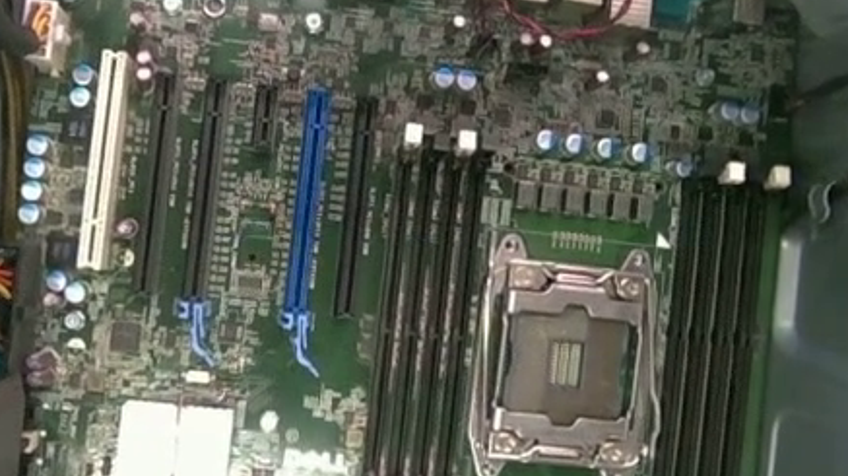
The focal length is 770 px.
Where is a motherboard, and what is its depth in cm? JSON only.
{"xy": [354, 239], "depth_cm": 31.3}
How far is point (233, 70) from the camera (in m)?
0.315
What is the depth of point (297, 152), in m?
0.316
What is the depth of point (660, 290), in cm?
32.7
